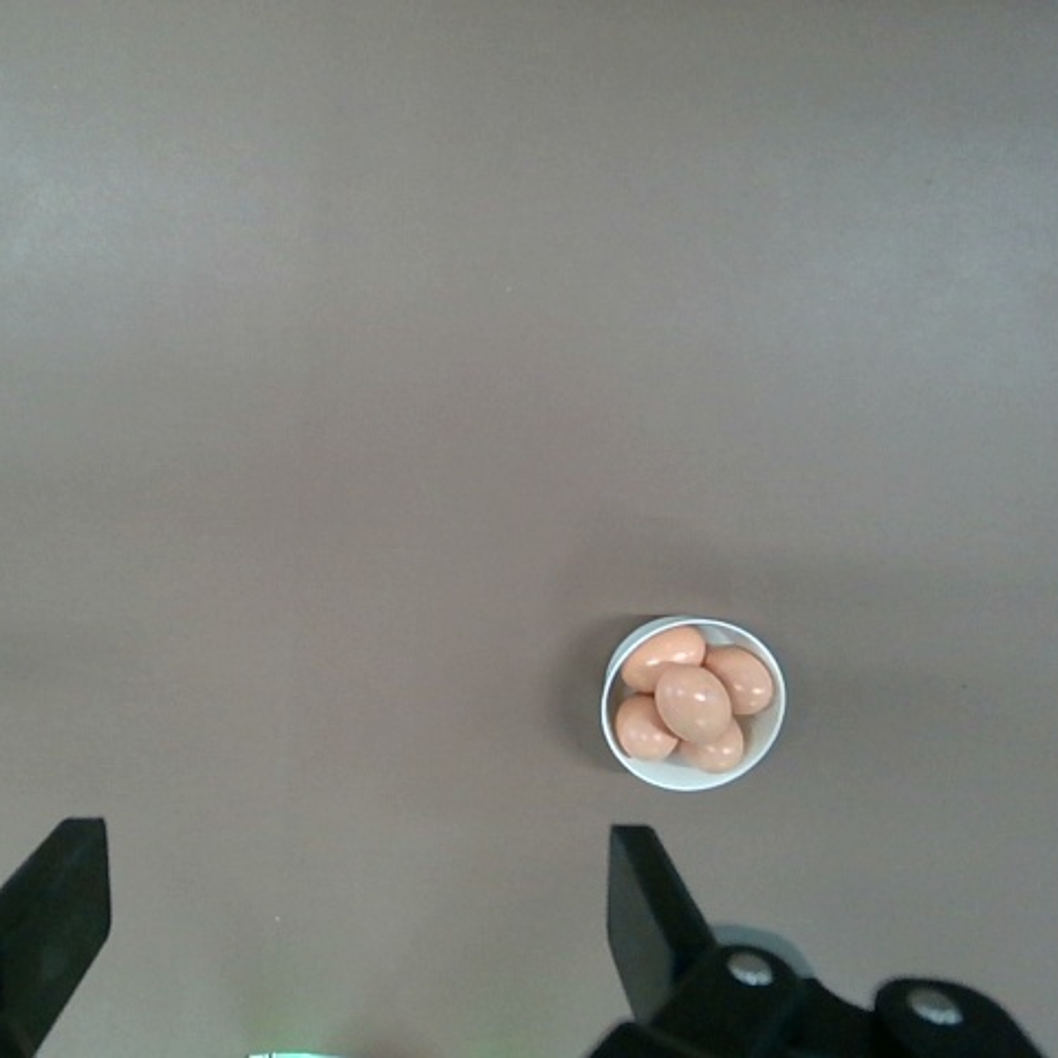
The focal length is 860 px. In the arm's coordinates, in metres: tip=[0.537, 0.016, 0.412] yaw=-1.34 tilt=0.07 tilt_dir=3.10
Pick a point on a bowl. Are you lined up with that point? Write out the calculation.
Bowl: pixel (668, 772)
Where the gripper would land: (412, 506)
Gap right in the image ≈ 0.168 m
Gap up in the image ≈ -0.175 m
Image right, in the arm's axes = (cos(yaw), sin(yaw)) = (cos(-1.34), sin(-1.34)) = (0.229, -0.973)
Image up, in the arm's axes = (-sin(yaw), cos(yaw)) = (0.973, 0.229)
Move = gap right × image right + gap up × image up = 0.168 × (0.229, -0.973) + (-0.175) × (0.973, 0.229) = (-0.132, -0.204) m
New position = tip + move = (0.537, 0.016) + (-0.132, -0.204) = (0.405, -0.188) m
Length of the move = √((-0.132)² + (-0.204)²) = 0.243 m
Lined up (within 0.02 m)? 0.243 ≥ 0.02, so no
